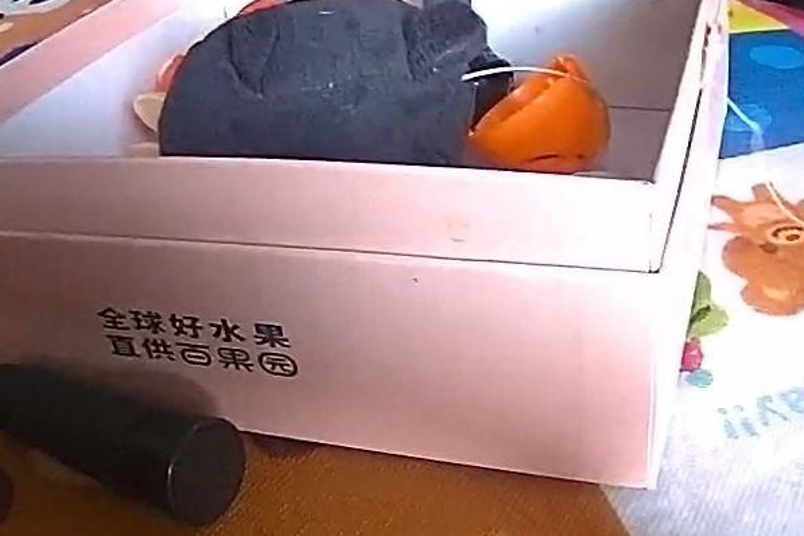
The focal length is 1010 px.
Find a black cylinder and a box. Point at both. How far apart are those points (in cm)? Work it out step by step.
Black cylinder: at (167, 459), depth ≈ 18.8 cm
Box: at (467, 314), depth ≈ 17.6 cm
Offset in the image plane ≈ 6.3 cm
Depth offset = 18.8 − 17.6 = 1.2 cm
Distance = √(offset in the image plane² + depth offset²) = √(6.3² + 1.2²) = 6.4 cm
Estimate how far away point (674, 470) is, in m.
0.201
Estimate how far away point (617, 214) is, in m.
0.157
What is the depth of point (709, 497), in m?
0.194
